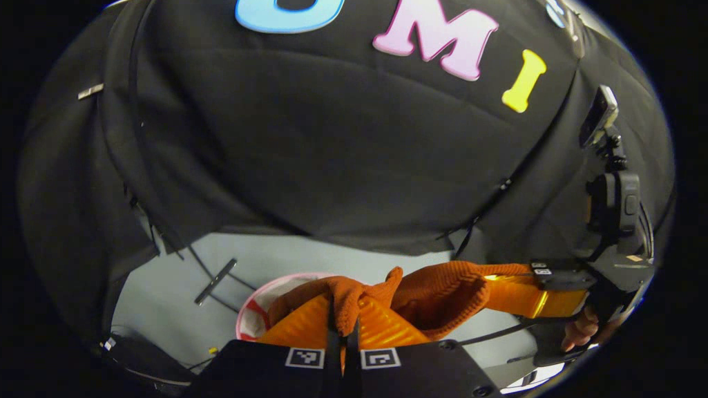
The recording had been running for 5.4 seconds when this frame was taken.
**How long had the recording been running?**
It had been running for 5.4 seconds.

**How far is the spot at pixel column 363, row 105 from me, looking through this camera, in inches? Reply in plain English.**
That's 22 in.

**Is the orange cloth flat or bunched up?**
The orange cloth is bunched up.

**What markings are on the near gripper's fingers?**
black-and-white square tags

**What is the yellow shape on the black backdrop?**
It is the letter I.

